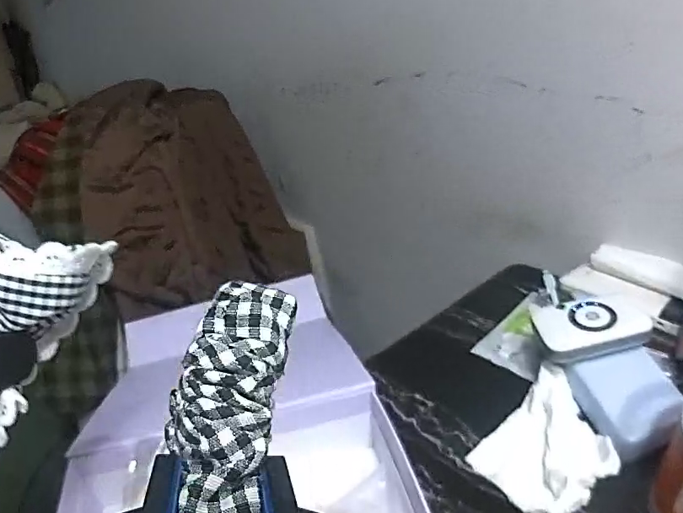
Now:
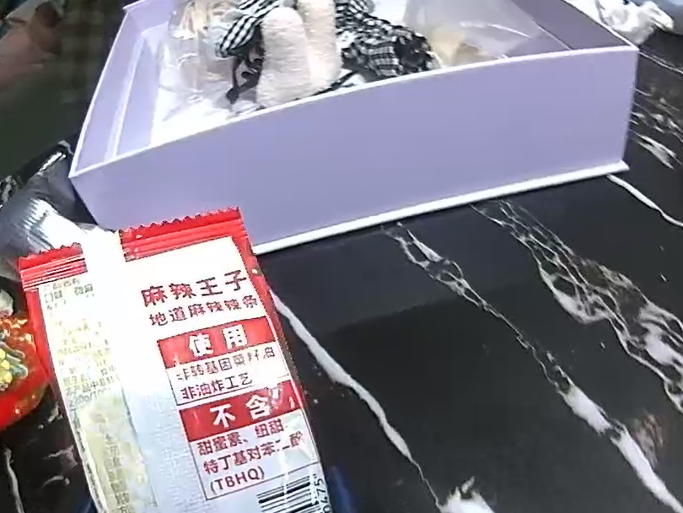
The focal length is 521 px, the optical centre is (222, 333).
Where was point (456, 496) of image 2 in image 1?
out of view
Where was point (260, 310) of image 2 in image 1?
out of view
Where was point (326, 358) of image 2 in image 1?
out of view
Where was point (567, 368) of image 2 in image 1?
out of view
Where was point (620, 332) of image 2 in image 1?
out of view
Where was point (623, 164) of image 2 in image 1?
out of view
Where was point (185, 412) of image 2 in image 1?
out of view
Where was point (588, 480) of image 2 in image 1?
out of view
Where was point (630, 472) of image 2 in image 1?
out of view
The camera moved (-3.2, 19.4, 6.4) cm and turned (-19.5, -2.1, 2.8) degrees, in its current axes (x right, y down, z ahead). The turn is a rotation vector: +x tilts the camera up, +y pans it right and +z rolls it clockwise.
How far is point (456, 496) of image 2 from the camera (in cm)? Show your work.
Same point in image 1: out of view, so can't triangulate
Estimated depth ≈ 12.5 cm
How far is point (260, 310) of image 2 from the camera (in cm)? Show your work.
Same point in image 1: out of view, so can't triangulate
Estimated depth ≈ 12.2 cm
